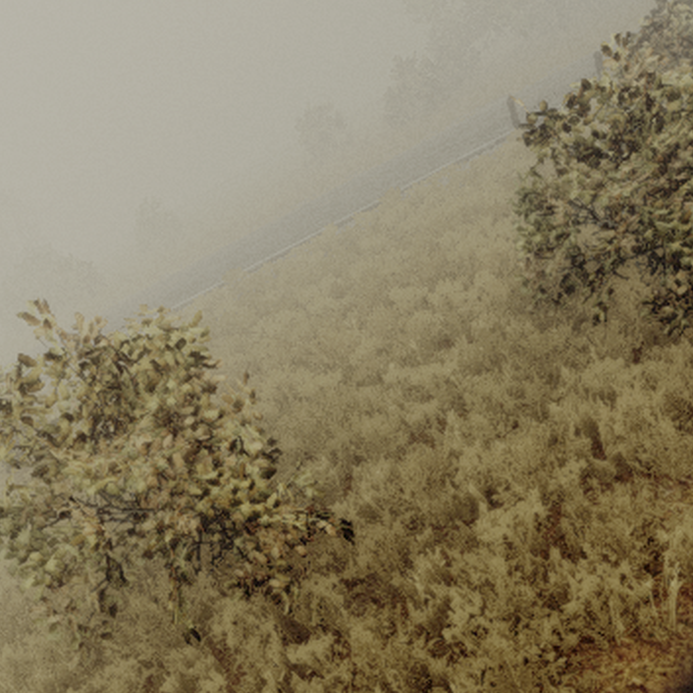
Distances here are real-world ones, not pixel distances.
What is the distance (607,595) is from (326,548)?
7.76ft

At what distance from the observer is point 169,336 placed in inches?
200

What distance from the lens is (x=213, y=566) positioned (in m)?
5.76

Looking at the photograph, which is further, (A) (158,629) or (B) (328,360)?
(B) (328,360)

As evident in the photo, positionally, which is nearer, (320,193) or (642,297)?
(642,297)

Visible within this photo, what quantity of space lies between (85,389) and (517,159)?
11662 mm

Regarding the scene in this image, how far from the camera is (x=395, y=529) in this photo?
4739mm

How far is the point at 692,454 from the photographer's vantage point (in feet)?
16.0

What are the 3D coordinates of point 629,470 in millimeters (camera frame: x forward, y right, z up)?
(5241, 2264, -1029)

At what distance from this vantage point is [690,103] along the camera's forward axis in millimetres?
6401

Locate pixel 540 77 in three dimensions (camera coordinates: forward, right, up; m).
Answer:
(27.43, 7.47, 10.36)

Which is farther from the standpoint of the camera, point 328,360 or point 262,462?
point 328,360

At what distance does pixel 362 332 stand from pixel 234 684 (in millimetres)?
5960

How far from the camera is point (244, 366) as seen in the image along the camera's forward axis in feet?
36.1

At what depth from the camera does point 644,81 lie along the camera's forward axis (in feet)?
19.8

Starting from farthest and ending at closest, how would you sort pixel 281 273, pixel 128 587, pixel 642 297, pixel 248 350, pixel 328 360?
pixel 281 273, pixel 248 350, pixel 328 360, pixel 642 297, pixel 128 587

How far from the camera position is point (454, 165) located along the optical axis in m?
18.8

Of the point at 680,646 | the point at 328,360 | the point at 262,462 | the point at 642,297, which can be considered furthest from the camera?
the point at 328,360

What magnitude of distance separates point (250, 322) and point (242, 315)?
241 mm

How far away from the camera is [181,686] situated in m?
4.73

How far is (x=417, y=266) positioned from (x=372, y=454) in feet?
18.3
